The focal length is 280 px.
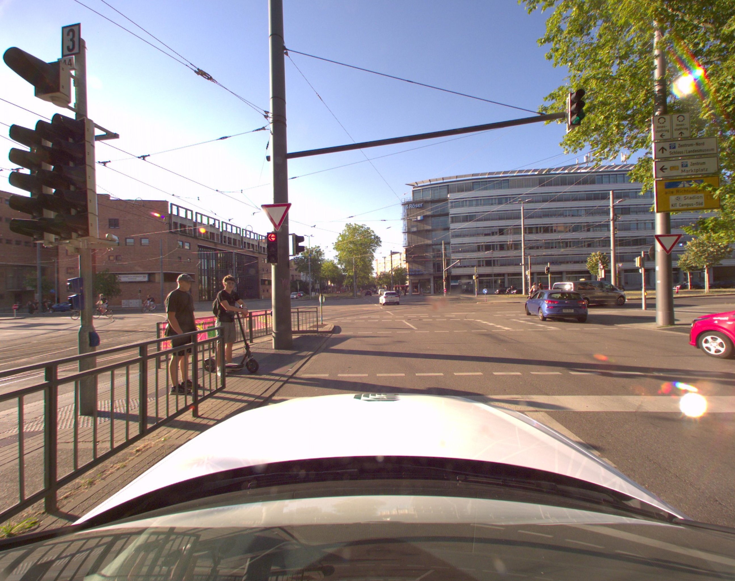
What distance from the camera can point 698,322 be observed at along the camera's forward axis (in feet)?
20.7

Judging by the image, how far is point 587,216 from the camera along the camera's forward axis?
5718cm

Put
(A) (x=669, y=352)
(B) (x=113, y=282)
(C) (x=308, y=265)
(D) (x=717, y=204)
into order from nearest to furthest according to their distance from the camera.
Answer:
(A) (x=669, y=352), (D) (x=717, y=204), (B) (x=113, y=282), (C) (x=308, y=265)

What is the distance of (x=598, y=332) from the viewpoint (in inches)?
365

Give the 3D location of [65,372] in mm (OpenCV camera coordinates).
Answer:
(-6733, 1815, 6038)

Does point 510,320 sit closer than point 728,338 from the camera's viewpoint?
No

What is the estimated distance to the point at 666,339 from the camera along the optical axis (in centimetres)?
790

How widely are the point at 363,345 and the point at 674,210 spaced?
12319mm

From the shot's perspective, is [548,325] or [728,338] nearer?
[728,338]

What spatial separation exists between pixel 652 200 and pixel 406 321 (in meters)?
10.5

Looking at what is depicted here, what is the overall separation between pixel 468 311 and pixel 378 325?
351 inches

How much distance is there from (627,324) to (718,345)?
19.4 feet

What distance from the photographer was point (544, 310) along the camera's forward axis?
41.0 feet

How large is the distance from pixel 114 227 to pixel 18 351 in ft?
193

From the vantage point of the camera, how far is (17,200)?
10.2 ft

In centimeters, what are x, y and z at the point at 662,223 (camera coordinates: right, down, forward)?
(6005, -1326, 5695)

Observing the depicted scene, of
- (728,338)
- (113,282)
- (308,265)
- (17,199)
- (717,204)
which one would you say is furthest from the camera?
(308,265)

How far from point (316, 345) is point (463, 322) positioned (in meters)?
7.40

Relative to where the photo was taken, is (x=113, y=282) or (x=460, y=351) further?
(x=113, y=282)

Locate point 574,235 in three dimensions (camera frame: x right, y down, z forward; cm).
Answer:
(4199, -1098, 5719)

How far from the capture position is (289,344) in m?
7.63

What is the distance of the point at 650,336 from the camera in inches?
328

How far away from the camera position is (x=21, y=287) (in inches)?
2045
